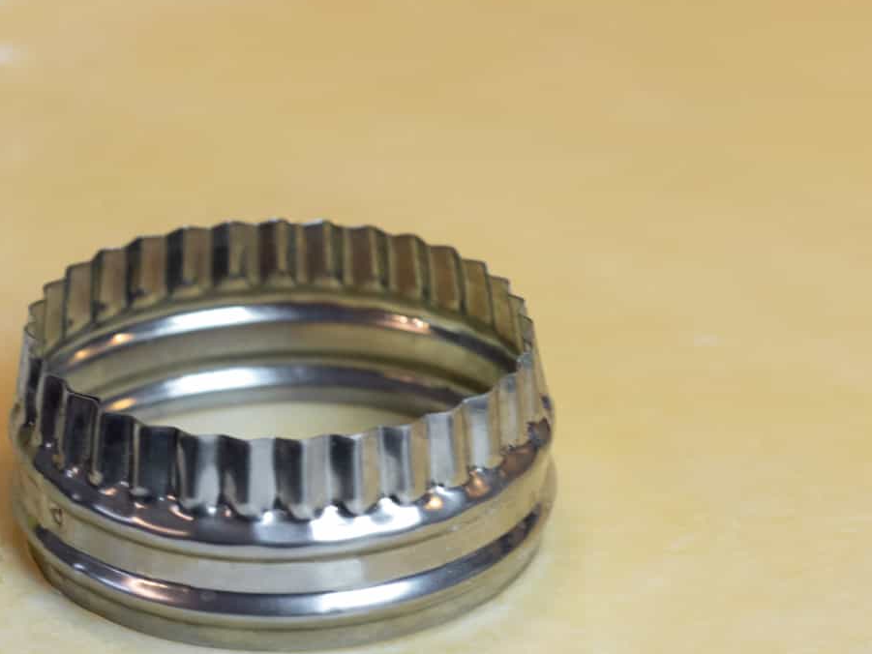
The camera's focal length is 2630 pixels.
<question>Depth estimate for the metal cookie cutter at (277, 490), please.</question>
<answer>0.372m.</answer>
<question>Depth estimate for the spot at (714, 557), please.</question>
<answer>0.414m.</answer>
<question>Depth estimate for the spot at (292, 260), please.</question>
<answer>0.448m.</answer>
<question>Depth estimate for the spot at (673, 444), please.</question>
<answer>0.447m.</answer>
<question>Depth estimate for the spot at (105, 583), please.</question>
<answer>0.386m.</answer>
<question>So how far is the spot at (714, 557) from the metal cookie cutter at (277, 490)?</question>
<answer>Best guess: 0.080m.</answer>
